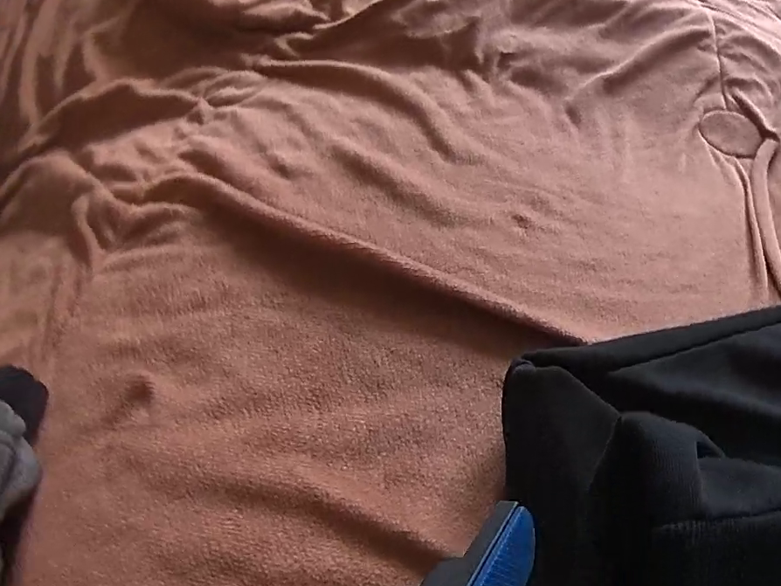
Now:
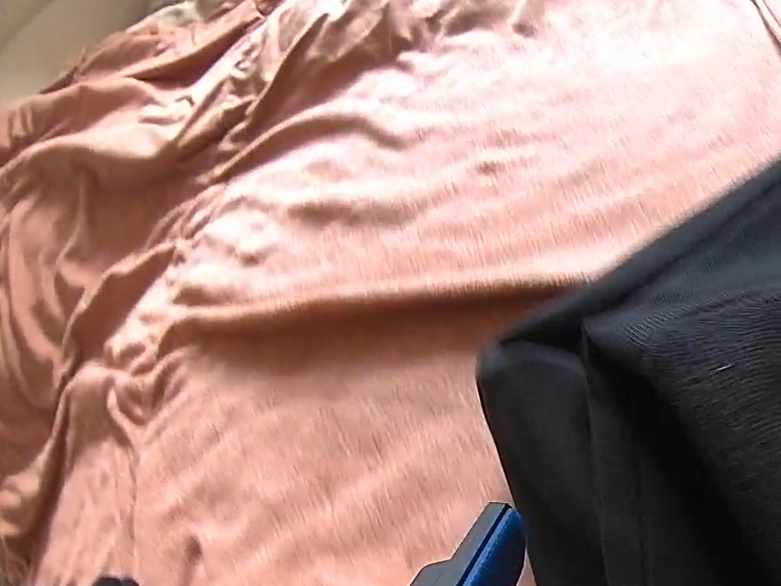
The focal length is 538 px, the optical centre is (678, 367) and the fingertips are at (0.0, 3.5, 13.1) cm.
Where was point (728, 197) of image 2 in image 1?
[691, 333]
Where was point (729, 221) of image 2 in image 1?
[687, 347]
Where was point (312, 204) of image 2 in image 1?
[359, 158]
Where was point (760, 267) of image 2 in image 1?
[697, 383]
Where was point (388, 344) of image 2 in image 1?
[409, 315]
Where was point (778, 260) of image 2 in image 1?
[709, 383]
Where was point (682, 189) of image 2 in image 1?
[656, 311]
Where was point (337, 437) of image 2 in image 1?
[341, 364]
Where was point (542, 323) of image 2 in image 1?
[561, 357]
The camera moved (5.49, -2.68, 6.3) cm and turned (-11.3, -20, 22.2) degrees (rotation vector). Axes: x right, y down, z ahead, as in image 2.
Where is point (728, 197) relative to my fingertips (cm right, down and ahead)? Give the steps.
Match in image 1: (691, 333)
Lens distortion: small
With the camera's turn undone = (691, 333) rotated by (11.3, 20, -22.2) degrees = (850, 178)
Shift in x = 850 − 728 = 122 px
Pixels from centre = 850 − 678 = 172 px
Depth = (focal length × move right − pixels from centre × move ahead) ÷ shift = (538 × 5.49 − 172 × 6.3) ÷ 122 = (2953.62 − 1083.6) ÷ 122 = 1870.02 ÷ 122 = 15.3 cm
Right of the camera ≈ 1.5 cm
Down from the camera ≈ -5.0 cm
Offset = (right, down, depth) − fingertips = (1.5, -5.0, 15.3) − (0.0, 3.5, 13.1) = (1.5, -8.5, 2.2) cm
Between the fingers? no
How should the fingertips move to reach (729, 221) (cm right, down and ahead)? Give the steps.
Match in image 1: (687, 347)
Lens distortion: small
With the camera's turn undone = (687, 347) rotated by (11.3, 20, -22.2) degrees = (851, 194)
Shift in x = 851 − 729 = 122 px
Pixels from centre = 851 − 678 = 173 px
Depth = (focal length × move right − pixels from centre × move ahead) ÷ shift = (538 × 5.49 − 173 × 6.3) ÷ 122 = (2953.62 − 1089.9) ÷ 122 = 1863.72 ÷ 122 = 15.3 cm
Right of the camera ≈ 1.5 cm
Down from the camera ≈ -4.3 cm
Offset = (right, down, depth) − fingertips = (1.5, -4.3, 15.3) − (0.0, 3.5, 13.1) = (1.5, -7.8, 2.2) cm
Between the fingers? no
